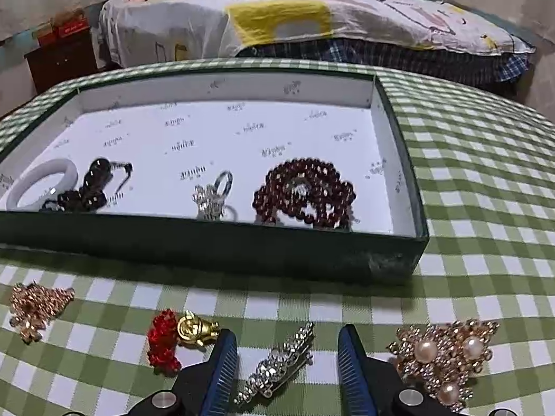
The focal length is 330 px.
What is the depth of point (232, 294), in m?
0.149
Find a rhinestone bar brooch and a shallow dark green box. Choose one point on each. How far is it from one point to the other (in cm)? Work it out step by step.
Rhinestone bar brooch: pixel (279, 368), depth ≈ 11.9 cm
Shallow dark green box: pixel (189, 247), depth ≈ 14.3 cm
Offset in the image plane ≈ 6.3 cm
Depth offset = 14.3 − 11.9 = 2.4 cm
Straight-line distance = √(offset in the image plane² + depth offset²) = √(6.3² + 2.4²) = 6.7 cm
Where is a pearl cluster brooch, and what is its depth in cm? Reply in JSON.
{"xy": [448, 358], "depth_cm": 11.1}
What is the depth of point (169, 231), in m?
0.135
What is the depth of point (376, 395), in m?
0.081
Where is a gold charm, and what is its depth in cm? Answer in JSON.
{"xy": [184, 332], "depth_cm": 13.0}
